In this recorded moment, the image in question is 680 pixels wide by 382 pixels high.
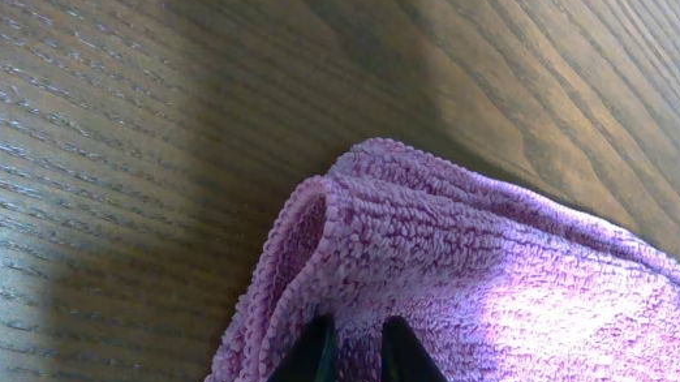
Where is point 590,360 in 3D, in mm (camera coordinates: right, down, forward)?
(95, 64, 156)

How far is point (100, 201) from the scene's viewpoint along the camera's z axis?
9.0cm

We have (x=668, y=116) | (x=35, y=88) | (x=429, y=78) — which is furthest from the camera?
(x=668, y=116)

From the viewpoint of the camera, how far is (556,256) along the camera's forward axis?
127 millimetres

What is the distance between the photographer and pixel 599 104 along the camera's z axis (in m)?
0.174

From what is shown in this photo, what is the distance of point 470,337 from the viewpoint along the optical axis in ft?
0.415

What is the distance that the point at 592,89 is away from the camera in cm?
17.0

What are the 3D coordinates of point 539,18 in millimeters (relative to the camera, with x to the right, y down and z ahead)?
(74, -64, 153)

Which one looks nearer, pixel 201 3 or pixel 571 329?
pixel 201 3

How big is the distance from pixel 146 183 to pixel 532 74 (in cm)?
13.3

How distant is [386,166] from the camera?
0.112m

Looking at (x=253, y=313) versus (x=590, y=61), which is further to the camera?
(x=590, y=61)

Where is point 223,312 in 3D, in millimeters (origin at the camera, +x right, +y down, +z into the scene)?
(-28, 29, 103)

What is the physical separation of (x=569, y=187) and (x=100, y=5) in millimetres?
167

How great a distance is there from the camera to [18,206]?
8.3 cm

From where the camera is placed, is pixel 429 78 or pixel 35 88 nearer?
pixel 35 88

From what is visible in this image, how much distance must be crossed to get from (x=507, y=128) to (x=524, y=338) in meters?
0.071

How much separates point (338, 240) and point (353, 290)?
0.049 ft

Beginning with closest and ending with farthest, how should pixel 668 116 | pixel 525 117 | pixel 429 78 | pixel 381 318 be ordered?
pixel 381 318
pixel 429 78
pixel 525 117
pixel 668 116

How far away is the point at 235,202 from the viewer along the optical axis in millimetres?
103

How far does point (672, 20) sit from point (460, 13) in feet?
0.474

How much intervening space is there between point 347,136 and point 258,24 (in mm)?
36

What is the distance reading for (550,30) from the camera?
0.511 feet
